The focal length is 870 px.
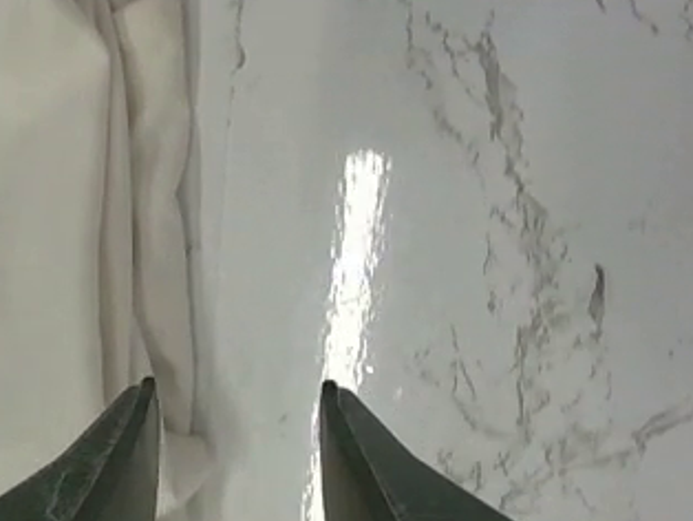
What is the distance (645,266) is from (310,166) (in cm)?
9.6

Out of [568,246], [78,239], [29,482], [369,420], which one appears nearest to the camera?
[29,482]

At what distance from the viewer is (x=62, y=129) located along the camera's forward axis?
0.866 ft

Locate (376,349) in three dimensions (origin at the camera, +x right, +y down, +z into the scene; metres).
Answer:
(0.008, 0.027, 0.261)

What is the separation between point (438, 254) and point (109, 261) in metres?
0.101

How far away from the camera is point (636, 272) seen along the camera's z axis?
0.232 metres

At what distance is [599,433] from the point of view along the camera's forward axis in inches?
9.55

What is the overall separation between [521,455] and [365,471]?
0.516ft

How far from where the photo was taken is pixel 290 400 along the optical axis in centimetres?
27.5

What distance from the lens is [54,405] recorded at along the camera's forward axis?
25.2cm

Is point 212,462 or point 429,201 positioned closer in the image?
point 429,201

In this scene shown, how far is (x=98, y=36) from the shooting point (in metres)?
0.258

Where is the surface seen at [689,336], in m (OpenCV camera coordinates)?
(0.087, 0.020, 0.230)

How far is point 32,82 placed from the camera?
0.261 metres

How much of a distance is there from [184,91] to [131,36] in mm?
24

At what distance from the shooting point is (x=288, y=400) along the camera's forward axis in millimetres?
275

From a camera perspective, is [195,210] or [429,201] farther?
[195,210]

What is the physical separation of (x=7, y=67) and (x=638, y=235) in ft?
0.621

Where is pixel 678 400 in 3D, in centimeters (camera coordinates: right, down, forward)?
(8.6, 3.7, 23.4)

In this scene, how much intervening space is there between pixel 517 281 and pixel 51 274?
0.138 meters

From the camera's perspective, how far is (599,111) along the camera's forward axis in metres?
0.229

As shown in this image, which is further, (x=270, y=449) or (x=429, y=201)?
(x=270, y=449)

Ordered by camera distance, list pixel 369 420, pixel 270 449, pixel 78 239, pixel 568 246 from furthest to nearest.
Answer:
1. pixel 270 449
2. pixel 78 239
3. pixel 568 246
4. pixel 369 420
